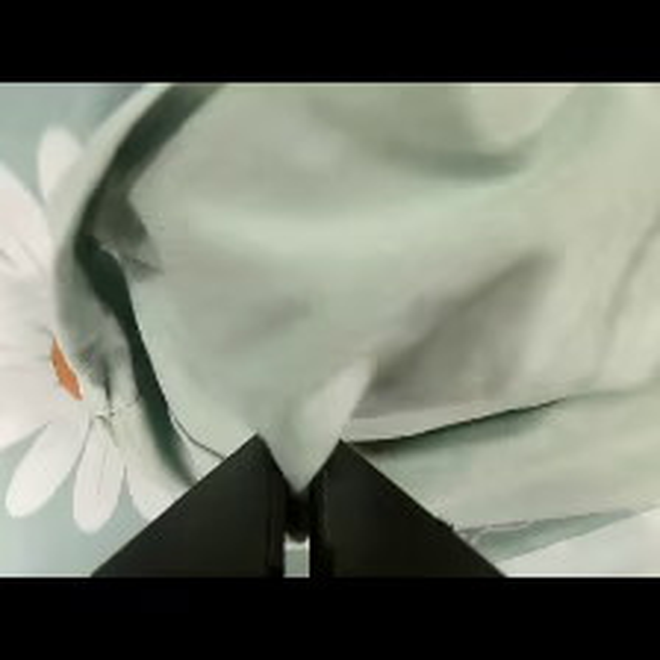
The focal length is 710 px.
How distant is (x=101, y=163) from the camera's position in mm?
175

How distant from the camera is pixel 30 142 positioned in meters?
0.17

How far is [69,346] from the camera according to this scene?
195 mm

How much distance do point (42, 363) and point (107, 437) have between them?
31 mm

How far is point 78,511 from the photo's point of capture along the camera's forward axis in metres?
0.22

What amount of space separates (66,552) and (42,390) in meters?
0.06

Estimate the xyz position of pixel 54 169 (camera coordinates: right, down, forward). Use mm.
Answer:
(-63, -43, 176)

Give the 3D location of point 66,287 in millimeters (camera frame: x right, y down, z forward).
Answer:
(-64, -14, 188)

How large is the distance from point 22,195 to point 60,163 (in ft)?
0.04

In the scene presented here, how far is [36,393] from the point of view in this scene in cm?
20.2

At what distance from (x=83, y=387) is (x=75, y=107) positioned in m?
0.08

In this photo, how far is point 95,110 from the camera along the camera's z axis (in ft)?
0.56

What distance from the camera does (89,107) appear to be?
17.0cm

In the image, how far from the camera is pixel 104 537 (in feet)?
0.75

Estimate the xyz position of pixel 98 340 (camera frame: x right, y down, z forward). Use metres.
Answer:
(-0.058, 0.000, 0.196)

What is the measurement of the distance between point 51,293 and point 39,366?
2.3 centimetres

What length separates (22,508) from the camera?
0.22m
